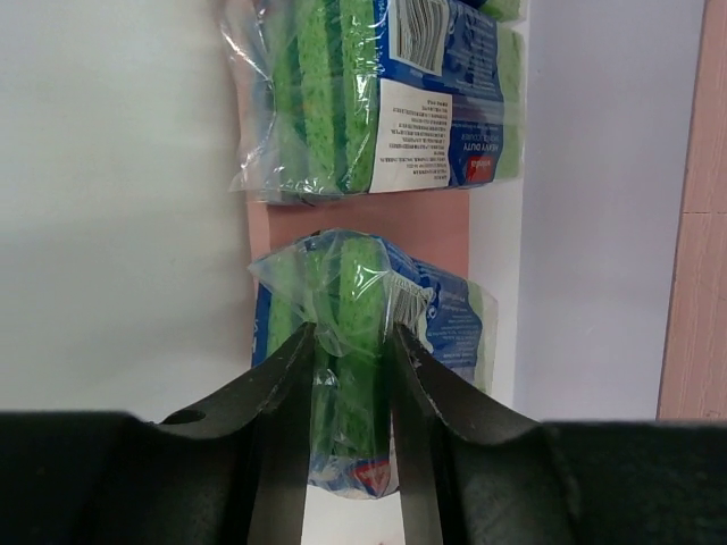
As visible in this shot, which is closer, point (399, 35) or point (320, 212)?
point (399, 35)

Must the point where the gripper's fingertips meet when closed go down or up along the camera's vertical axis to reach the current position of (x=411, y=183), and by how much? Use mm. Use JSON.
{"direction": "up", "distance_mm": 55}

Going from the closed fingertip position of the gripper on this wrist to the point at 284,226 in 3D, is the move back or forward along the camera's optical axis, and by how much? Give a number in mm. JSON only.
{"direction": "forward", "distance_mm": 54}

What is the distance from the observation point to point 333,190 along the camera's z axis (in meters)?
0.151

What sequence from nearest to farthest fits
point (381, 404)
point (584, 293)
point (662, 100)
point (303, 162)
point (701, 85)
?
1. point (701, 85)
2. point (381, 404)
3. point (303, 162)
4. point (662, 100)
5. point (584, 293)

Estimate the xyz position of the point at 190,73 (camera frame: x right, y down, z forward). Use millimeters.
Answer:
(-75, -88, 190)

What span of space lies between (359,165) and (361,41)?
38mm

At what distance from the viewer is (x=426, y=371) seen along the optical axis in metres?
0.103

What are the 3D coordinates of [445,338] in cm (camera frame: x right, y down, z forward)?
(3.2, 2.4, 17.1)

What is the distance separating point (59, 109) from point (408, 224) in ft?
0.600

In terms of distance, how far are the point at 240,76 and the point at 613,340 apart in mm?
427

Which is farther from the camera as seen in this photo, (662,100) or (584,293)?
(584,293)

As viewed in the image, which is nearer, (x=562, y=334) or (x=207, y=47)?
(x=207, y=47)

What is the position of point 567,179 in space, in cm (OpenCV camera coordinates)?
(20.4, -9.6, 44.2)

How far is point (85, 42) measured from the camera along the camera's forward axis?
6.33 inches

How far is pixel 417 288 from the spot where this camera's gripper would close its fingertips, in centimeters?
2.7

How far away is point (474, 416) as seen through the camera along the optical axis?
7.8cm

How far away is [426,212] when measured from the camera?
0.289 metres

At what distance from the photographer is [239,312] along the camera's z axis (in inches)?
8.75

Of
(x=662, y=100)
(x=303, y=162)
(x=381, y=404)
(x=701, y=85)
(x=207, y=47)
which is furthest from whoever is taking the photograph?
(x=662, y=100)

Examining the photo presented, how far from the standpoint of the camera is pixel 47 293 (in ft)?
0.528

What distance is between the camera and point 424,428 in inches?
3.21

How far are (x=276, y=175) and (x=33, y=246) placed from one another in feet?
0.294

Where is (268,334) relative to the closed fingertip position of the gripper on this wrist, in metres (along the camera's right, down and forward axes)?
(-0.031, 0.001, 0.015)

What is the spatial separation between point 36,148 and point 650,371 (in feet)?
1.638

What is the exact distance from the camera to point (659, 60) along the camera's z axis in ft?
1.248

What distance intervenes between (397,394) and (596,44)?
42.6cm
